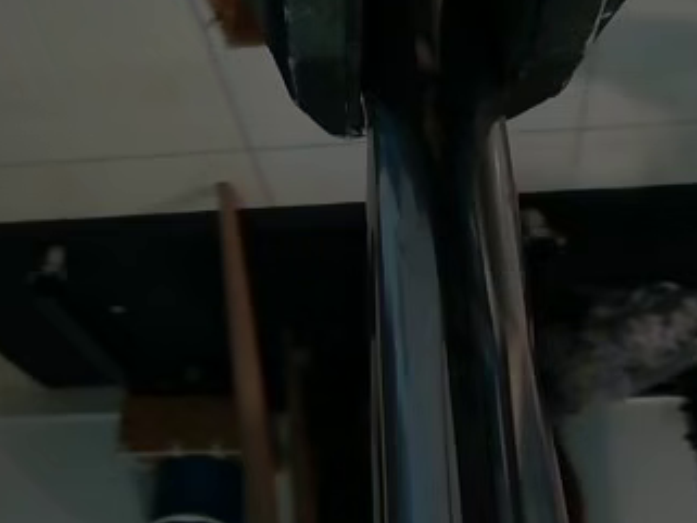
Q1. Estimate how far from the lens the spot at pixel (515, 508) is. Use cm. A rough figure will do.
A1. 7 centimetres.

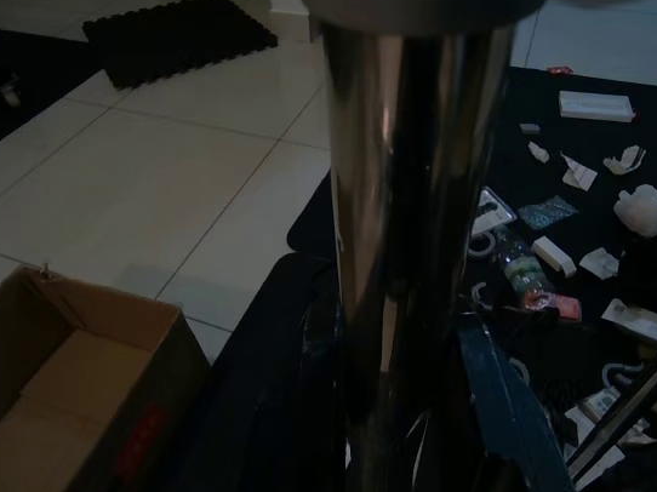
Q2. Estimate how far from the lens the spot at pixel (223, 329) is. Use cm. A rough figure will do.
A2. 87 centimetres.

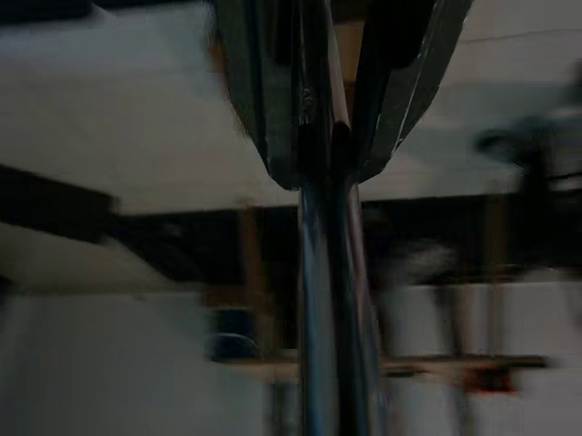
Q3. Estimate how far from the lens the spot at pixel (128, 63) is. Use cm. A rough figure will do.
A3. 97 centimetres.

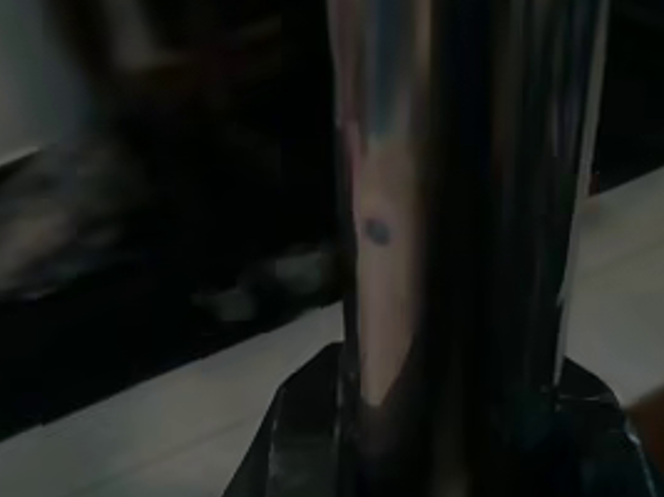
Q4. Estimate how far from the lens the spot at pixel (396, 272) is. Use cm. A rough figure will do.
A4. 7 centimetres.

